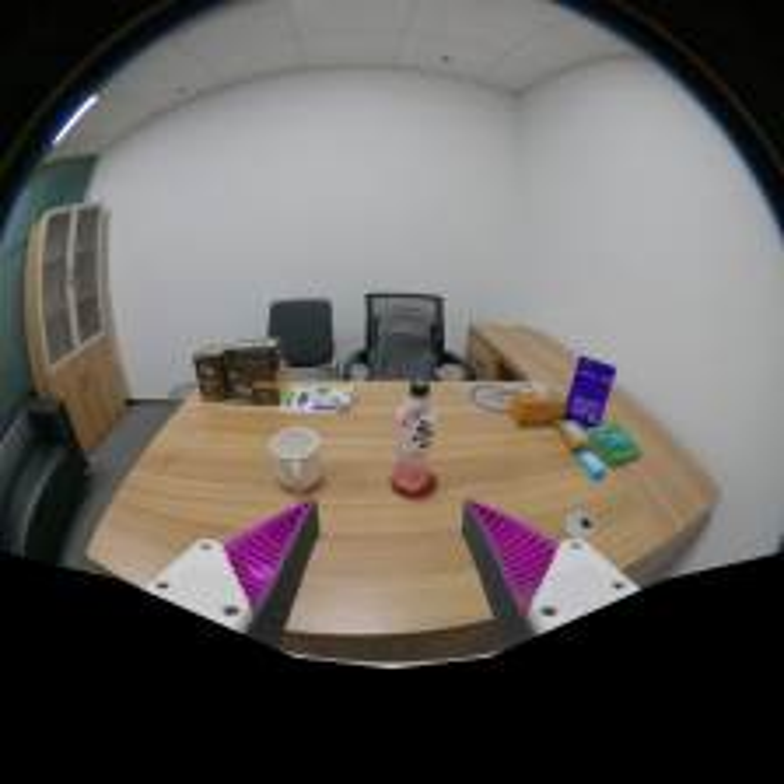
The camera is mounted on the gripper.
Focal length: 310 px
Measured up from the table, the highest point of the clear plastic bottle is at 19.5 centimeters.
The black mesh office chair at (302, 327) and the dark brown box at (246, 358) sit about 97.1 centimeters from each other.
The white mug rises 8.9 centimeters from the table.
